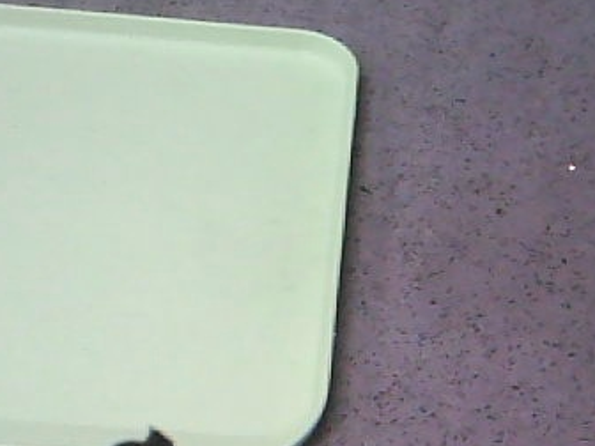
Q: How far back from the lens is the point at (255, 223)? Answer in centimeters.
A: I'd say 39.8 cm.
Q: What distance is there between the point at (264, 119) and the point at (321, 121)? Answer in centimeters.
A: It comes to 2.9 cm.
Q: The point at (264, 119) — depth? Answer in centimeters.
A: 44.7 cm or so.
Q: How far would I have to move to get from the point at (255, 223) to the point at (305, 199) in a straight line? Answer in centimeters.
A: Approximately 2.7 cm.
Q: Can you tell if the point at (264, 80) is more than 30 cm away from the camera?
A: yes
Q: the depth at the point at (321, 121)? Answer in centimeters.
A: I'd say 44.6 cm.
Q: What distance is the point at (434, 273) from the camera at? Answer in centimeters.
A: Depth: 38.0 cm.
